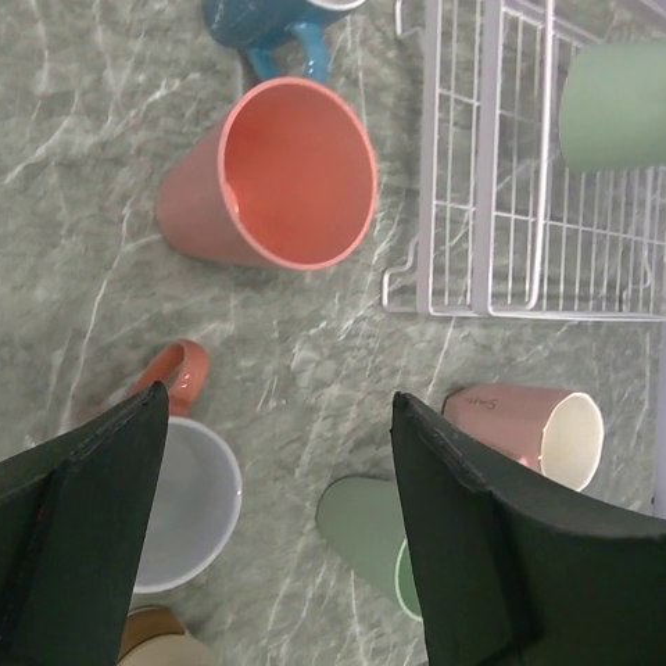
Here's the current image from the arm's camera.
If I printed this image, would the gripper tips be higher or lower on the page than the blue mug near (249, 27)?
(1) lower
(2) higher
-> 1
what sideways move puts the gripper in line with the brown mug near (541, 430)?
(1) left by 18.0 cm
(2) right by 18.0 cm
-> 2
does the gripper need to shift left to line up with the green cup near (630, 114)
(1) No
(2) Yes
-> 1
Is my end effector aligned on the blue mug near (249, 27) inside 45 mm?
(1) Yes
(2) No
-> 1
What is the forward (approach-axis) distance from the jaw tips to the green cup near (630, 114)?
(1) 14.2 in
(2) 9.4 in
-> 2
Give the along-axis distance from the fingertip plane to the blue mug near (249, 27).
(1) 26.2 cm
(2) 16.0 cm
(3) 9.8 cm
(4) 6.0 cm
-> 1
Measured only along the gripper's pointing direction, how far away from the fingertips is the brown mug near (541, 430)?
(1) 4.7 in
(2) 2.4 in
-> 1
